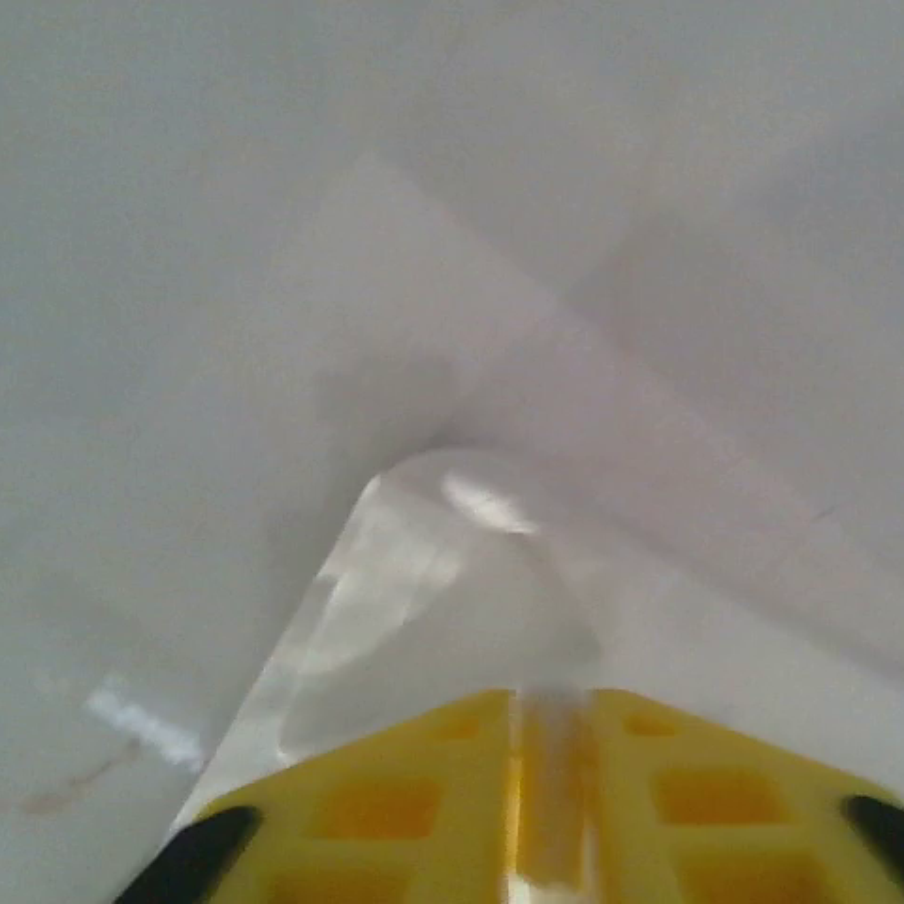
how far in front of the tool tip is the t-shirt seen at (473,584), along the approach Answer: 6.5 cm along the approach axis.
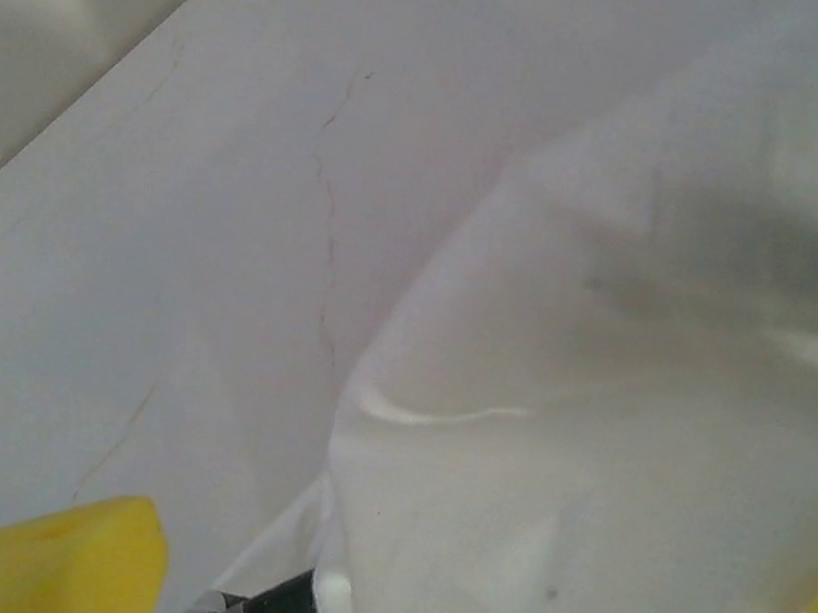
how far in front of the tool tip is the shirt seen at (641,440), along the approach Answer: 12.5 cm along the approach axis.
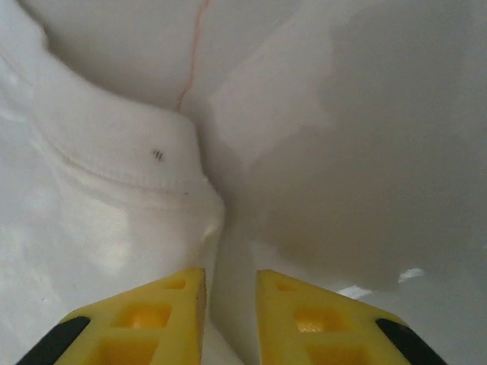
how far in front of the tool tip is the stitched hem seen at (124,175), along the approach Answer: 2.0 cm along the approach axis.
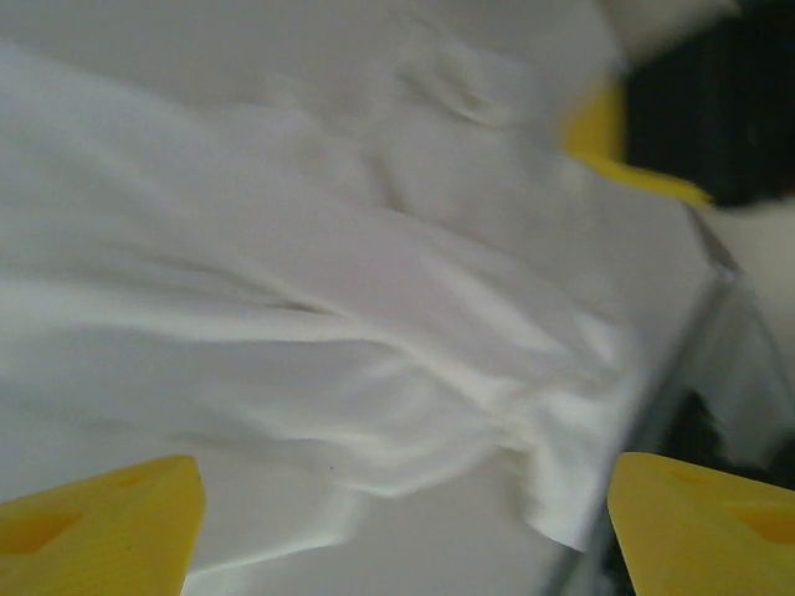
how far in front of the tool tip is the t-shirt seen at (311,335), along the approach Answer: 11.1 cm along the approach axis.
